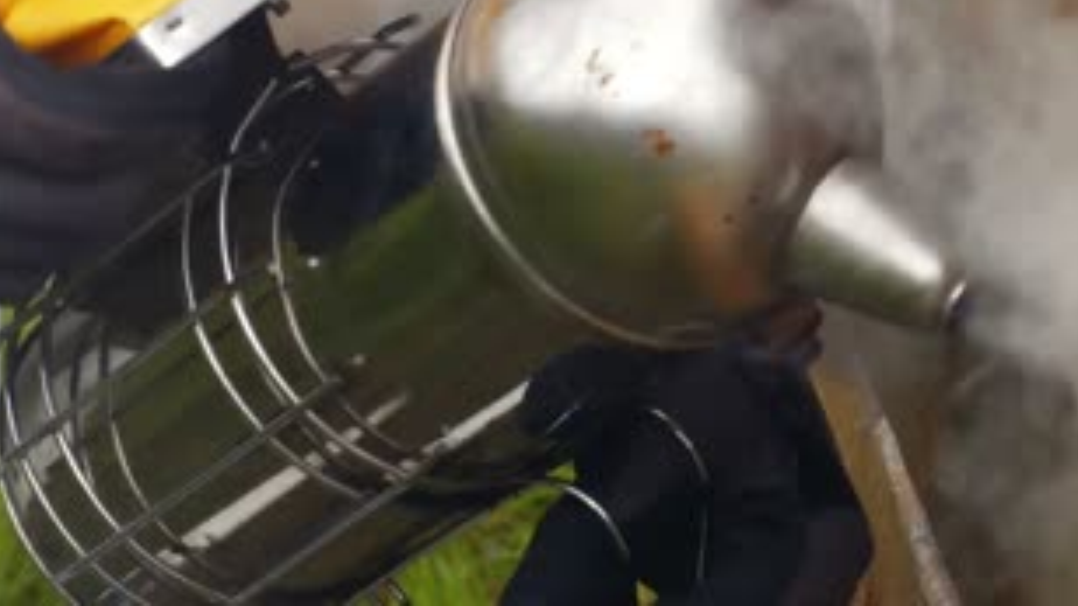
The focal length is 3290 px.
In the real scene, the smoker spout near x=876, y=253 and the smoker lid near x=656, y=110 are separated by 6.2 cm, point to point.
The depth of the spot at pixel x=684, y=103 is 75.4 cm.
The smoker spout near x=876, y=253 appears at a camera distance of 76.3 cm.
